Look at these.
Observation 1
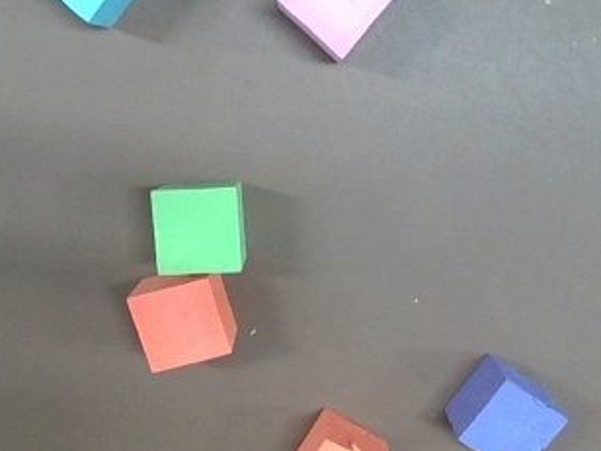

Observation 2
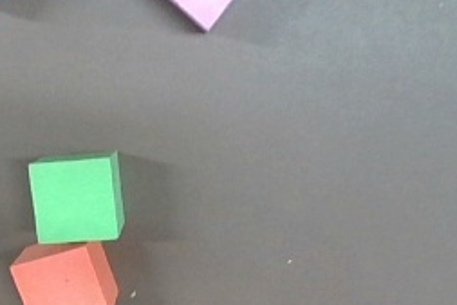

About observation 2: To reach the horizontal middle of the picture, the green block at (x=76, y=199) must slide right.
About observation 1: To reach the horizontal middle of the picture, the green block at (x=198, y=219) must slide right.
